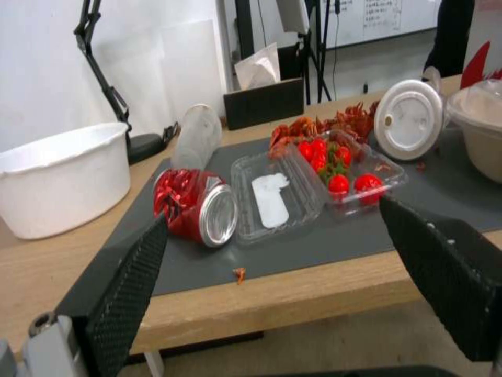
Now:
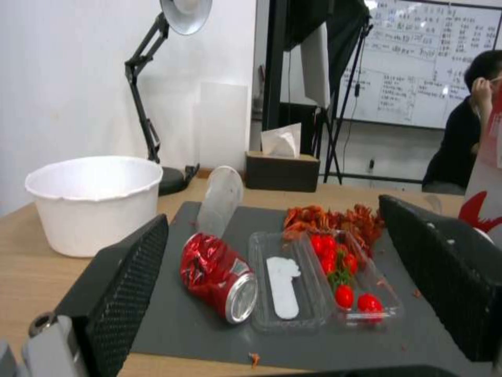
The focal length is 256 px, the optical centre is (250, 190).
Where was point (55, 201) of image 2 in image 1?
[0, 180]
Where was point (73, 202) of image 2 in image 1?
[21, 175]
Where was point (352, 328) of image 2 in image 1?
[350, 216]
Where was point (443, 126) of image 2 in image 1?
[435, 24]
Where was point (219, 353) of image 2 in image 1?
[199, 280]
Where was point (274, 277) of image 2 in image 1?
[260, 194]
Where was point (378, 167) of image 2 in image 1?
[372, 89]
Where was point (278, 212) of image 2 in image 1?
[263, 139]
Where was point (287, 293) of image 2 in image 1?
[275, 204]
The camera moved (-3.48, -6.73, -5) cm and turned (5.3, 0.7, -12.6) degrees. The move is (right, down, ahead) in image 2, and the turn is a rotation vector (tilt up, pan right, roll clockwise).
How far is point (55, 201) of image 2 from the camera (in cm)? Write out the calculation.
Match in image 1: (0, 180)
Lens distortion: small
Corrected for the turn = (0, 180) rotated by (-5.3, -0.7, 12.6) degrees = (2, 149)
Shift in x = 2 - 55 = -53 px
Pixels from centre = 2 - 250 = -248 px
Depth = (focal length · move right - pixels from centre · move ahead) / shift = (256 · (-3.48) - (-248) · (-5)) / (-53) = (-890.88 - 1240) / (-53) = -2130.88 / (-53) = 40.2 cm
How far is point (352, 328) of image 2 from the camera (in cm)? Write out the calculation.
Match in image 1: (350, 216)
Lens distortion: small, but non-square pixels can throw off triangulation
Estimated depth ≈ 35.3 cm
